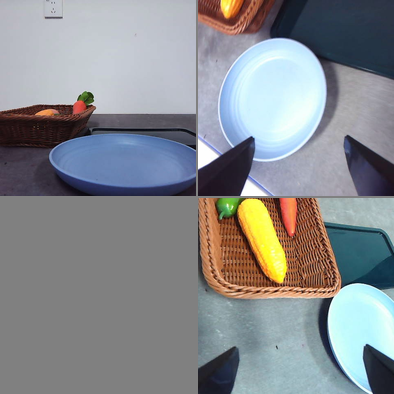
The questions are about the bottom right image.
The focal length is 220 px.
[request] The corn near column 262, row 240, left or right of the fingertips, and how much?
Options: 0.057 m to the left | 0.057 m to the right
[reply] 0.057 m to the left
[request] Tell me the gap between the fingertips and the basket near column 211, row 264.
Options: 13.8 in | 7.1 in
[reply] 7.1 in
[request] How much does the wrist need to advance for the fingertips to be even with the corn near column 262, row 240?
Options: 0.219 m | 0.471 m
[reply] 0.219 m
